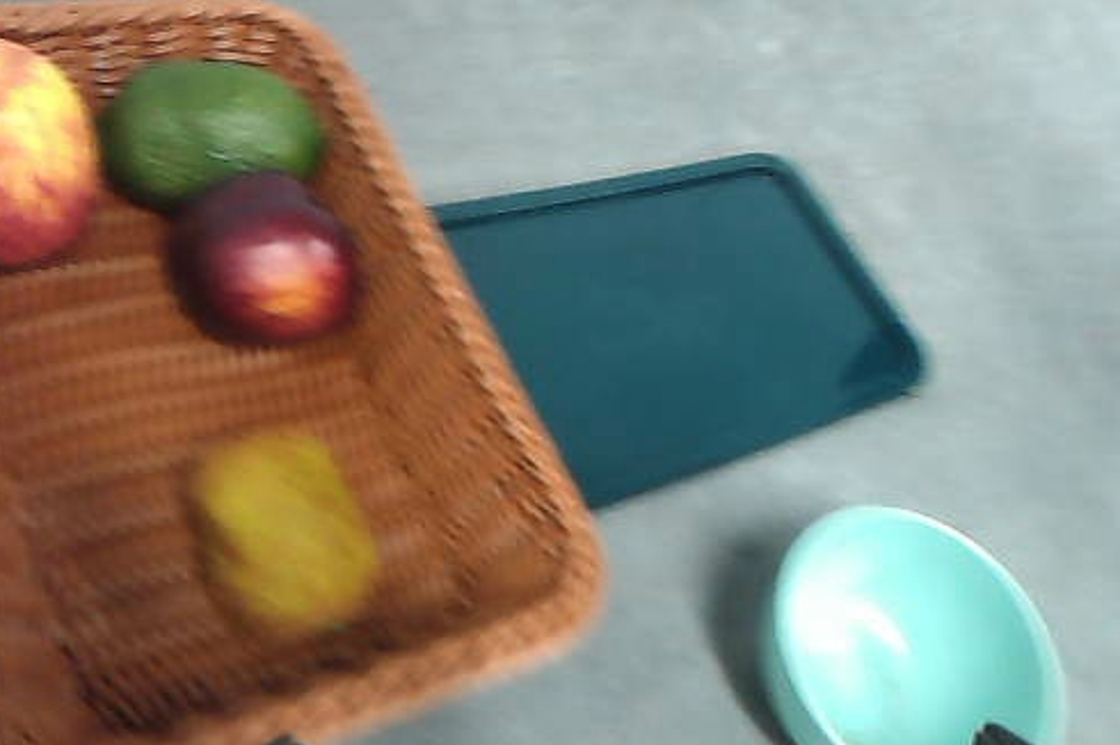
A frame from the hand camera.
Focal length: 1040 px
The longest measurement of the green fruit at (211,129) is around 8 cm.
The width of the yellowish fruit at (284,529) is 5 cm.
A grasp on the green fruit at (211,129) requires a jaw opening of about 5 cm.
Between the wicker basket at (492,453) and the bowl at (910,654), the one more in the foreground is the wicker basket.
